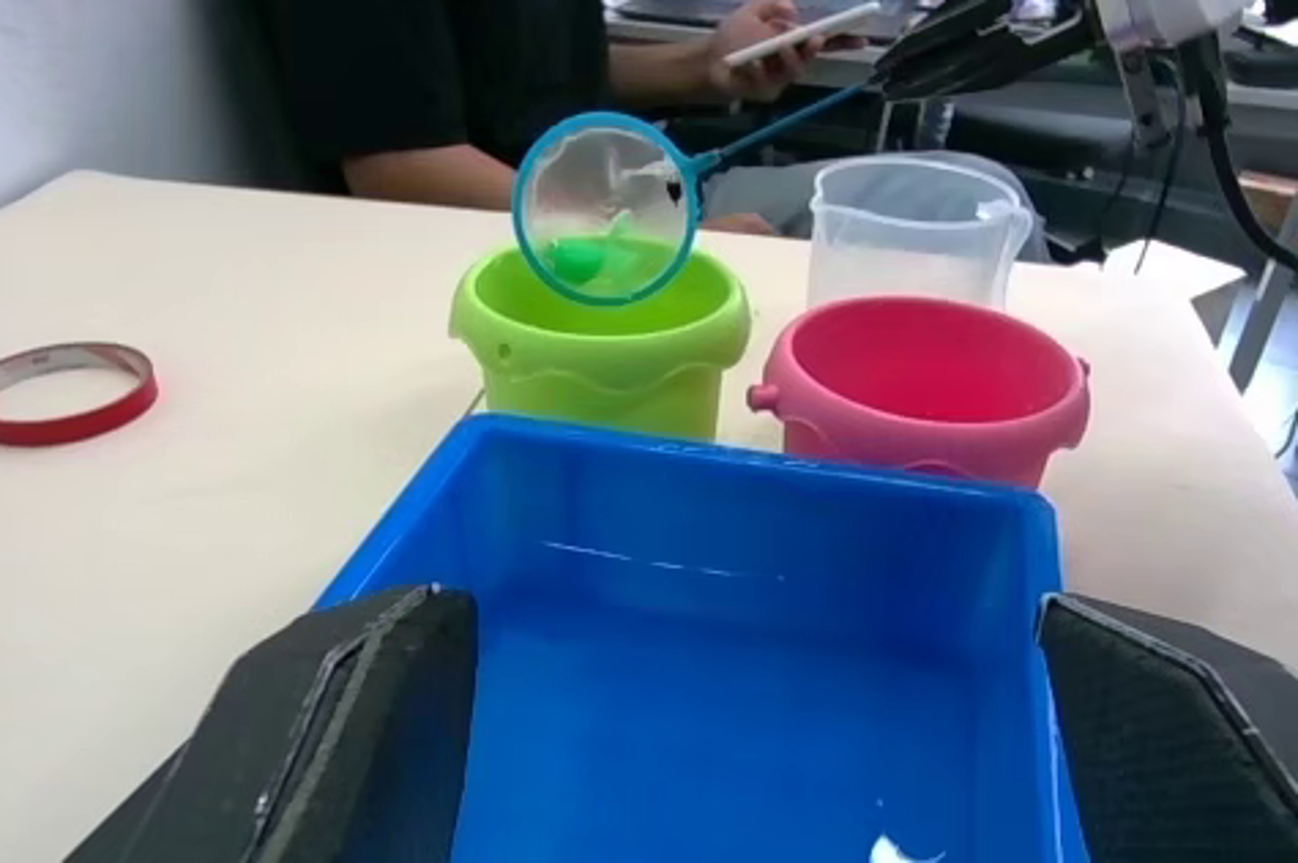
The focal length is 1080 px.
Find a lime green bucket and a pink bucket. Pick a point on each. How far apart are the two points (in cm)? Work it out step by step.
Lime green bucket: pixel (640, 364), depth ≈ 37.1 cm
Pink bucket: pixel (944, 386), depth ≈ 41.4 cm
Difference in the image plane ≈ 11.4 cm
Depth difference = 41.4 - 37.1 = 4.3 cm
Straight-line distance = √(difference in the image plane² + depth difference²) = √(11.4² + 4.3²) = 12.2 cm
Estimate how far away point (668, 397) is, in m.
0.383
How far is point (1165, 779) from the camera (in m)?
0.075
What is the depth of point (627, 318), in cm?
44.0
